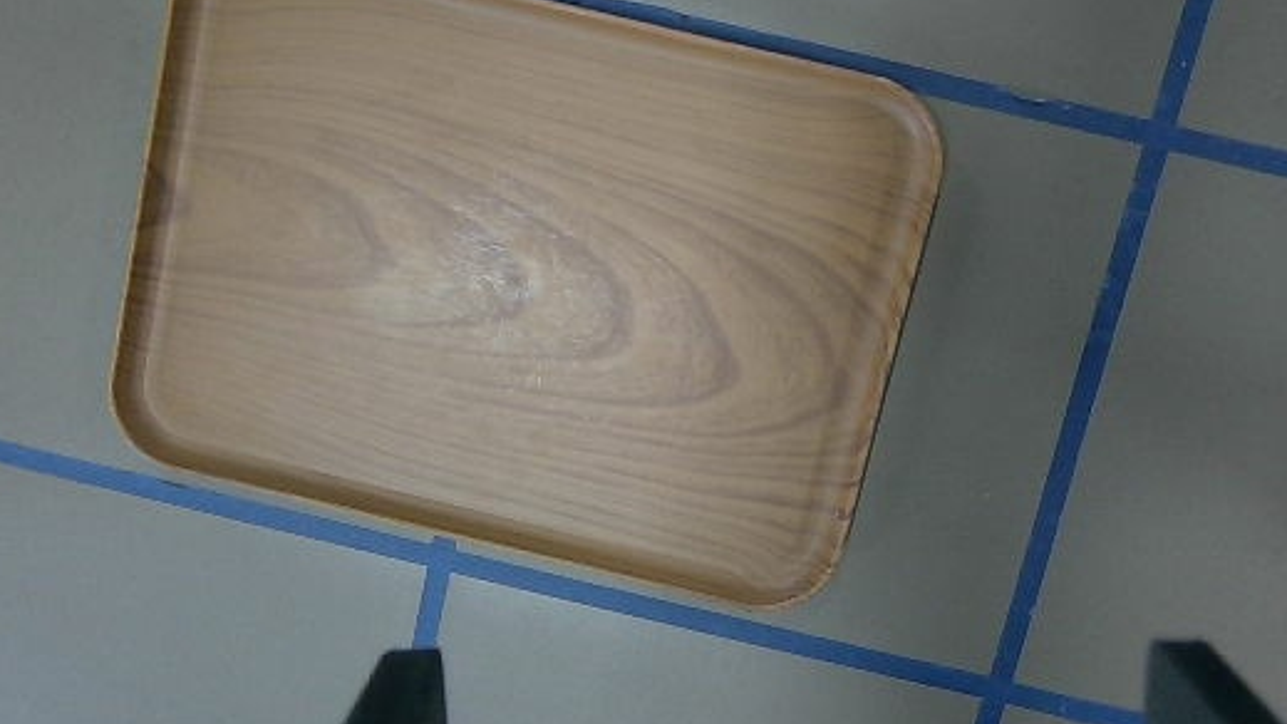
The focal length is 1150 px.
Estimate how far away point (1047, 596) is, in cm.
48.3
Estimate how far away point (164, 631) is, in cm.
50.6
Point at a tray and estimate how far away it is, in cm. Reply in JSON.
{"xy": [507, 269], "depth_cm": 47.3}
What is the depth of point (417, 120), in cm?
46.5
